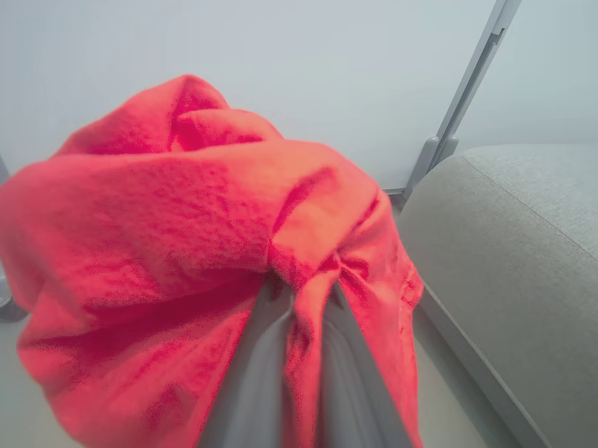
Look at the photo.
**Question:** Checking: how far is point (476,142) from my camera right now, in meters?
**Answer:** 0.872 meters

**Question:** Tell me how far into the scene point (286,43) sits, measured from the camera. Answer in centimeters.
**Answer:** 52.3 centimeters

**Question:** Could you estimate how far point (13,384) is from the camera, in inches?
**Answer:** 17.4 inches

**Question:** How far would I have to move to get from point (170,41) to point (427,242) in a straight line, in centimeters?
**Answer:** 52.0 centimeters

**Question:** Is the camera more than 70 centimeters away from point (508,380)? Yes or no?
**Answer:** no

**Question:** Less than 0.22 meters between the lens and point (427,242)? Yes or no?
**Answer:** no

